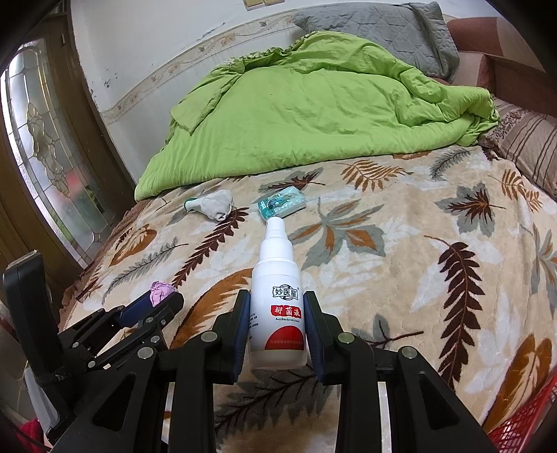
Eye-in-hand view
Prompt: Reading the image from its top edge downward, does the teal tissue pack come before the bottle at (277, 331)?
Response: yes

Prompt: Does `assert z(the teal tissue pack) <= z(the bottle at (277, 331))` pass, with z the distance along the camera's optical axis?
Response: no

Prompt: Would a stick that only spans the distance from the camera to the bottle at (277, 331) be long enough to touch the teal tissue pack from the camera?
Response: no

